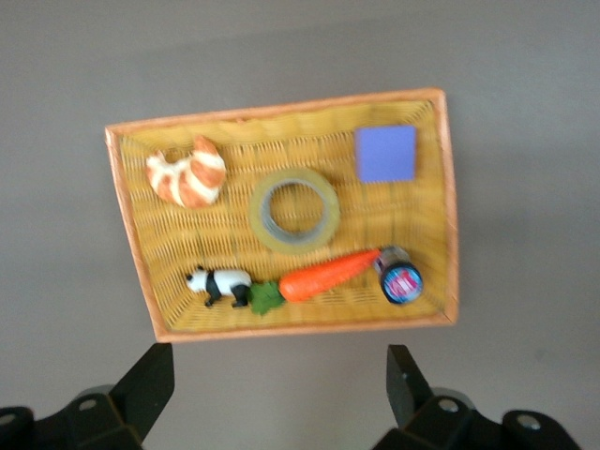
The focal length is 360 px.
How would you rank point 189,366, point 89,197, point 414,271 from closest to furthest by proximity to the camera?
point 414,271 → point 89,197 → point 189,366

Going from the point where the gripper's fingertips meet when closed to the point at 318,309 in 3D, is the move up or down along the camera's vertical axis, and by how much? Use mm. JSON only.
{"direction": "down", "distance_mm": 47}

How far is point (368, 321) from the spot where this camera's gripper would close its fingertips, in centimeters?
32.1

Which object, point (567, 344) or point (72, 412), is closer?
point (72, 412)

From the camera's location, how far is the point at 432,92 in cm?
39.6

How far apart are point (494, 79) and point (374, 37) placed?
0.159m

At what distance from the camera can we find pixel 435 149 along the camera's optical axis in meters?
0.421

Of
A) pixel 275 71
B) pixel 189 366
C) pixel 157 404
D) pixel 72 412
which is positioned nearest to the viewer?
pixel 72 412

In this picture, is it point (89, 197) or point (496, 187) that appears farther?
point (89, 197)

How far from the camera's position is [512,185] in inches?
18.79

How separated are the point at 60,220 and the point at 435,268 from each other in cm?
52.6

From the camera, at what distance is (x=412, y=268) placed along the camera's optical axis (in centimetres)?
42.2

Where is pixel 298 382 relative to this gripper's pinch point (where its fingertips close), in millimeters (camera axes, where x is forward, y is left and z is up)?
(396, -3, -175)

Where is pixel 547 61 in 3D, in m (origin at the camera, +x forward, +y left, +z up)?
(0.441, -0.299, 0.206)

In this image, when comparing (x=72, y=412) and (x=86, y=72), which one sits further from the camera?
(x=86, y=72)

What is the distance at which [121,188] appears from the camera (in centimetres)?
44.0

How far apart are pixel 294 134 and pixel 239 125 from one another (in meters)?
0.072

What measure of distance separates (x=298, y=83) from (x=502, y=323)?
0.441 metres

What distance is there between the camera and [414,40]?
0.444 meters

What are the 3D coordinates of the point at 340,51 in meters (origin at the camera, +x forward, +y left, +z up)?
(0.451, -0.047, 0.222)

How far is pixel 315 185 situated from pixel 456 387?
38.2cm

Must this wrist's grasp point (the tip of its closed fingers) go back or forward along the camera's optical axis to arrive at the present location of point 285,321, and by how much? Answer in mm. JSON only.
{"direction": "forward", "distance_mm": 318}

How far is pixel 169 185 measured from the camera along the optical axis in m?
0.453

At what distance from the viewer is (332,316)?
0.480m

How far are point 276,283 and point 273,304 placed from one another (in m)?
0.028

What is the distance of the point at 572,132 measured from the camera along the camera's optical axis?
1.504 ft

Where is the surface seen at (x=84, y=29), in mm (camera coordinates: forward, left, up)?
(461, 279, 255)
